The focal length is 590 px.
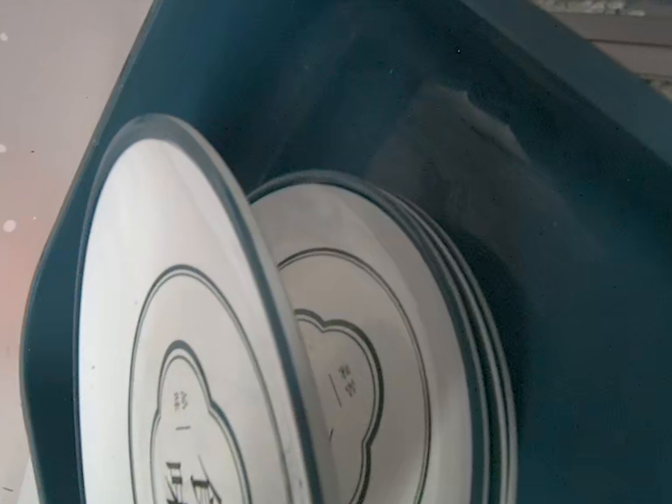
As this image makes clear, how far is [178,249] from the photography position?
15.5cm

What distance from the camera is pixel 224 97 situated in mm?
264

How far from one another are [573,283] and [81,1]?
0.377m

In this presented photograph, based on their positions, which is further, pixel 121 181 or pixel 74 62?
pixel 74 62

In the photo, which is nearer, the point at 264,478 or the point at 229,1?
the point at 264,478

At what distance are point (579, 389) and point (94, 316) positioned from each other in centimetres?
16.3

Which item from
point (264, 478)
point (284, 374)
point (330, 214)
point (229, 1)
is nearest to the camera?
point (284, 374)

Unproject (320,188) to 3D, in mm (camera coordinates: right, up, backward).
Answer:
(-5, 19, -204)

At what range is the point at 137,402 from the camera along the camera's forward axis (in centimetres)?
19.3

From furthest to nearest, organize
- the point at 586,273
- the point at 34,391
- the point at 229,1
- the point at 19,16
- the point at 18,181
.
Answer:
1. the point at 18,181
2. the point at 19,16
3. the point at 34,391
4. the point at 229,1
5. the point at 586,273

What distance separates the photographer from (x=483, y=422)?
0.500 ft

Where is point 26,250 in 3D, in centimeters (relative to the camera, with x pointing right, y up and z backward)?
(-22.4, -0.1, -43.1)

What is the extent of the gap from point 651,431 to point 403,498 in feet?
0.232

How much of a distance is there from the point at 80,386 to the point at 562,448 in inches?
6.84

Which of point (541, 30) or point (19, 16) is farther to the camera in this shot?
point (19, 16)

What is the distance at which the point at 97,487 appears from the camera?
0.707 ft

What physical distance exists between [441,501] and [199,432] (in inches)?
2.68

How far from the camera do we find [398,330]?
0.178 m

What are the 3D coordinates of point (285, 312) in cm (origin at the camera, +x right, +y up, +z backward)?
(-0.7, -0.9, -8.6)

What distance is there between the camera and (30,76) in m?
0.405

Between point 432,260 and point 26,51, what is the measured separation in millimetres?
348

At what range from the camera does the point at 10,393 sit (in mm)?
449

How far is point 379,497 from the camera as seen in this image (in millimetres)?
178
